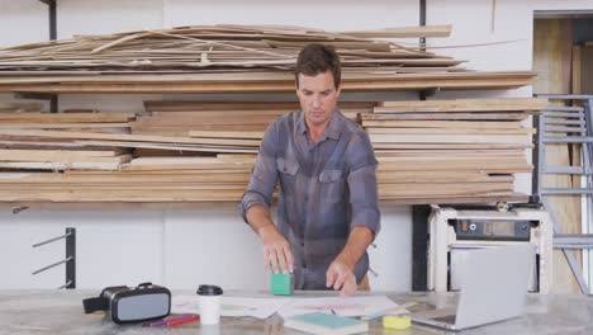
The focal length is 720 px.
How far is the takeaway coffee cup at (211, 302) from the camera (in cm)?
170.5
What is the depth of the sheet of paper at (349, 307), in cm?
188.3
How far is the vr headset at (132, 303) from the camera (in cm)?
172.4
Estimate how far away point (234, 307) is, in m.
1.896
